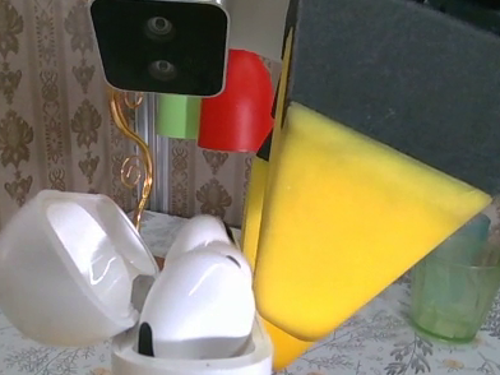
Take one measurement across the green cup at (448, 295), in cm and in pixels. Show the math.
Actual size ~ 11.1 cm
Opposite edges: (432, 335), (473, 239)
Size in pixels = sqrt((473 - 432)**2 + (335 - 239)**2) = 104 px
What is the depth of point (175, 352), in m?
0.063
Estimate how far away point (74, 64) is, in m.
0.701
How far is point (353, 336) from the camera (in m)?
0.507
